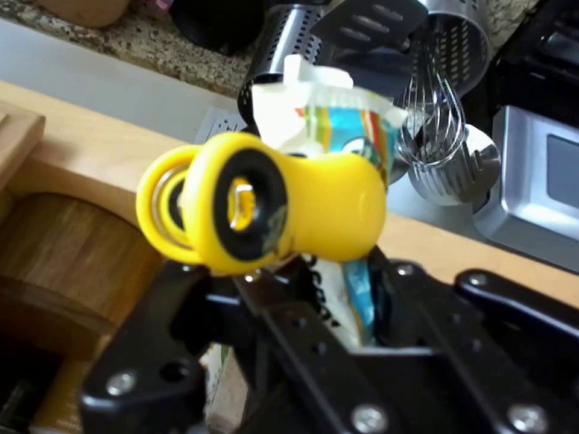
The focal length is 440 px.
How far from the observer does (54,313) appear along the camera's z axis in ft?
0.720

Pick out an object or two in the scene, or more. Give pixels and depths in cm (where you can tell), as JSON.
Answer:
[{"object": "pale wooden bottom rail", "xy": [96, 154], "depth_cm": 22.2}, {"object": "black ring", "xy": [272, 206]}]

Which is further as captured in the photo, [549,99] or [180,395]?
[549,99]

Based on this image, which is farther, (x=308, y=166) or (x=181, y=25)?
(x=181, y=25)

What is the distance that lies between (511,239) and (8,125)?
0.541 metres

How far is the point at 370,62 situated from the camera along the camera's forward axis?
452 mm

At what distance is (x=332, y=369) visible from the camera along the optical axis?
0.265 feet

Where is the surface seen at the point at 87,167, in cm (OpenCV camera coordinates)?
(-10.2, -2.5, 21.7)

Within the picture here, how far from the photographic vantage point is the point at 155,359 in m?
0.089

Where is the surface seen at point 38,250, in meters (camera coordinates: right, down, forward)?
(-0.129, 0.017, 0.220)

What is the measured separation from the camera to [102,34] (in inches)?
26.44

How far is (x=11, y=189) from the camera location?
0.745ft

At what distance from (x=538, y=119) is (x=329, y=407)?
632 mm

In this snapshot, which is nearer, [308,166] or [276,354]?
[276,354]

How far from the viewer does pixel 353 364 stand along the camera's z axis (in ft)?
0.269

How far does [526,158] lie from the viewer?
562 mm

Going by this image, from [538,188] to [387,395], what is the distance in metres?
0.548

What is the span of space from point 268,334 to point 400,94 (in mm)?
361
